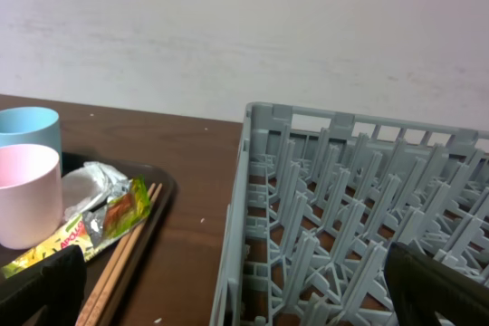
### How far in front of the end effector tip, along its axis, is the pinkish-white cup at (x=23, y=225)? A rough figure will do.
14 cm

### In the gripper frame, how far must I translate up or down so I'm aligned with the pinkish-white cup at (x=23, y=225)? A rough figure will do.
down 9 cm

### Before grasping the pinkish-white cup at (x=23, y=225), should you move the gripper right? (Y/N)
N

